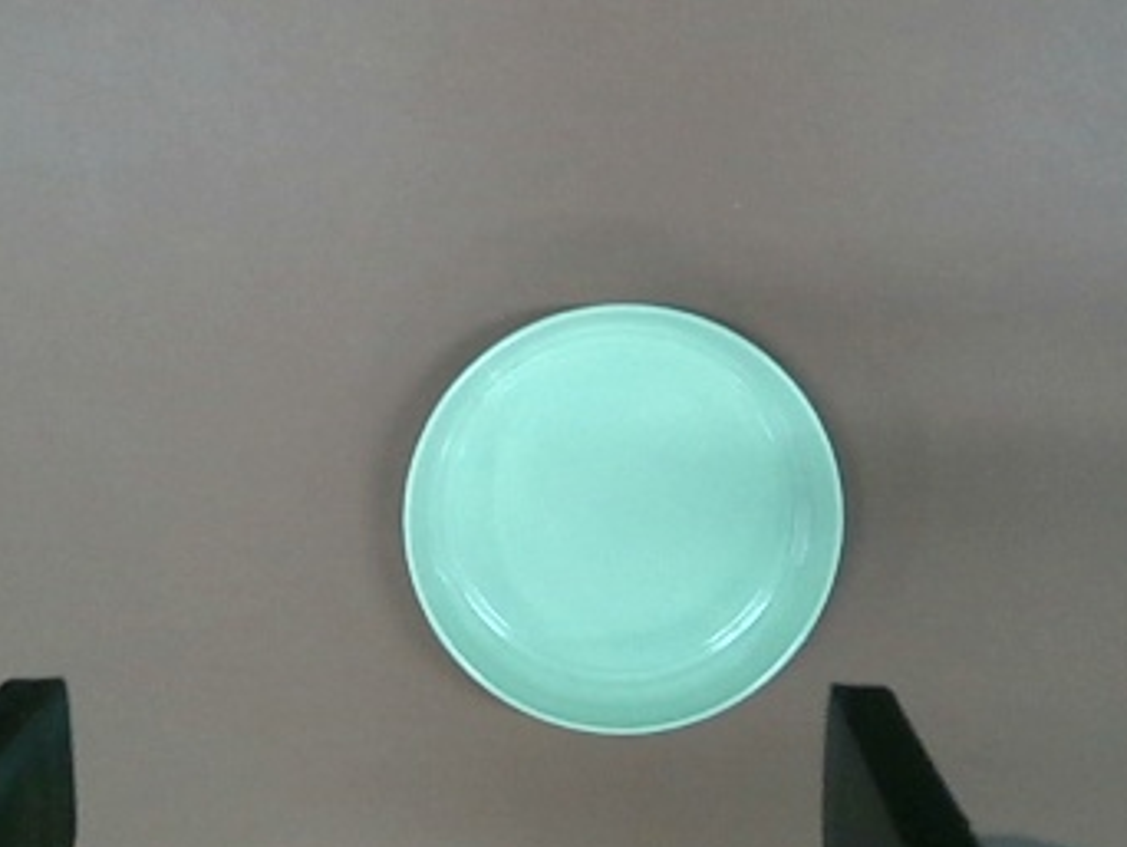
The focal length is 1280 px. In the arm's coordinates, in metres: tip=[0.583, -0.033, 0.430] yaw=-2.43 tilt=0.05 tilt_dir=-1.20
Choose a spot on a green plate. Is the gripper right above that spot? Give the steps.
Green plate: at (624, 519)
Going straight down, the gripper lands at: (493, 372)
Error right in the image ≈ 0.060 m
Error up in the image ≈ -0.073 m
Image right, in the arm's axes = (cos(yaw), sin(yaw)) = (cos(-2.43), sin(-2.43)) = (-0.757, -0.653)
Image up, in the arm's axes = (-sin(yaw), cos(yaw)) = (0.653, -0.757)
Move = error right × image right + error up × image up = 0.060 × (-0.757, -0.653) + (-0.073) × (0.653, -0.757) = (-0.093, 0.016) m
Target = tip + move = (0.583, -0.033) + (-0.093, 0.016) = (0.490, -0.017) m
Distance to move = √((-0.093)² + 0.016²) = 0.094 m
Lined up (within 0.02 m)? 0.094 ≥ 0.02, so no
